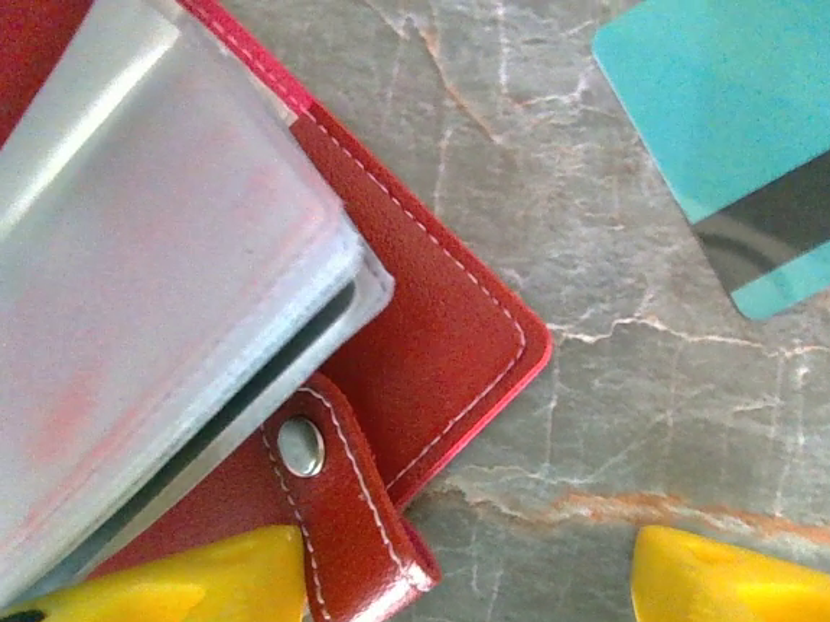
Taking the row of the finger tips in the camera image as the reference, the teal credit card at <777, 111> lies above it.
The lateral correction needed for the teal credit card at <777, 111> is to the right.
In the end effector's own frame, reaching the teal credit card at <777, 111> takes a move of 5 cm to the right, 7 cm up and 3 cm forward.
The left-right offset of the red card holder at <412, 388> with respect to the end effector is 1 cm to the left.
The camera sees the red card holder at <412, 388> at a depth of 9 cm.
